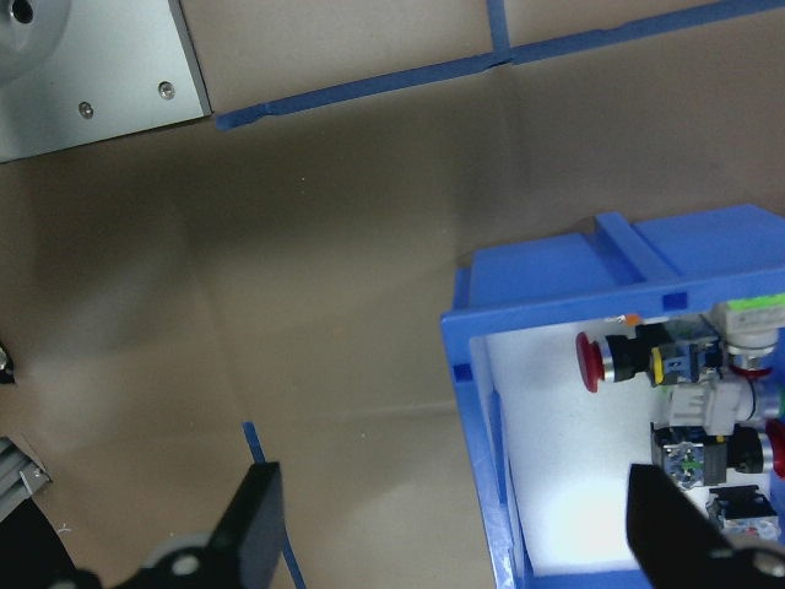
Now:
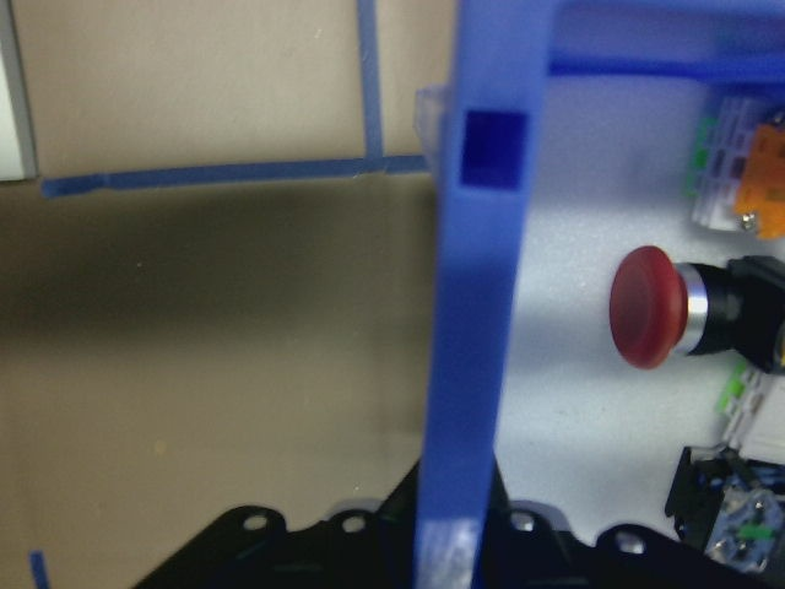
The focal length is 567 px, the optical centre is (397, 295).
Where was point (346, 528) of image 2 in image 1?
on the gripper
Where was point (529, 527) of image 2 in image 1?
on the gripper
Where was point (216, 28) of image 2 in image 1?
out of view
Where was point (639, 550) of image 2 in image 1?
on the gripper
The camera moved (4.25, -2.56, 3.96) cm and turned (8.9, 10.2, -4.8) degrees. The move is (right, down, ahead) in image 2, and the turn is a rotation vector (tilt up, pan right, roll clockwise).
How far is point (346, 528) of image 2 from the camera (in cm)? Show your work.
Match in image 1: it moves with the camera, so can't triangulate
Depth by eye ≈ 11.2 cm
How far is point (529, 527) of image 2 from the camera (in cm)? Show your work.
Match in image 1: it moves with the camera, so can't triangulate
Depth by eye ≈ 11.0 cm
